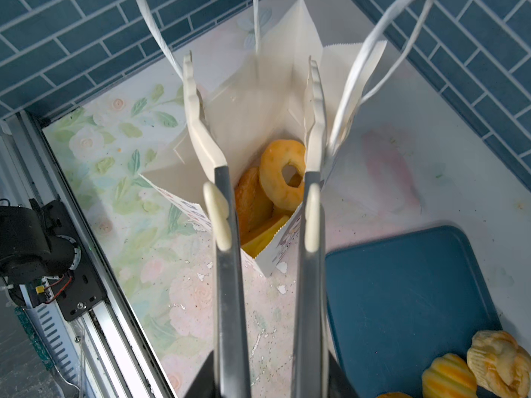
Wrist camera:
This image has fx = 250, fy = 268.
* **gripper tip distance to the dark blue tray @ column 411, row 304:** 42 centimetres
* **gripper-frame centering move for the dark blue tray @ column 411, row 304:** right: 25 centimetres, then down: 22 centimetres
